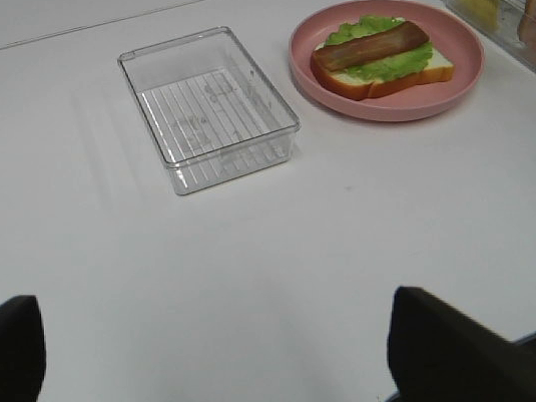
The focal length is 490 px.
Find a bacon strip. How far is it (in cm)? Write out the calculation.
Pixel: (359, 51)
Edge pixels: (319, 62), (422, 31)
Span in pixels = √((422 − 319)² + (62 − 31)²) = 108 px
Physical span ≈ 12.6 cm
Depth = focal length × physical span ÷ span in pixels = 490 × 12.6 ÷ 108 = 57.2 cm
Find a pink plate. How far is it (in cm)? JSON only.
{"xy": [452, 37], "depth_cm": 57.6}
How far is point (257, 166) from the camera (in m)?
0.481
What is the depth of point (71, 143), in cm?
52.9
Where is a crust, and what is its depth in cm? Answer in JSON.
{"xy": [439, 74], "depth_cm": 54.1}
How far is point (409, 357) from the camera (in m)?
0.110
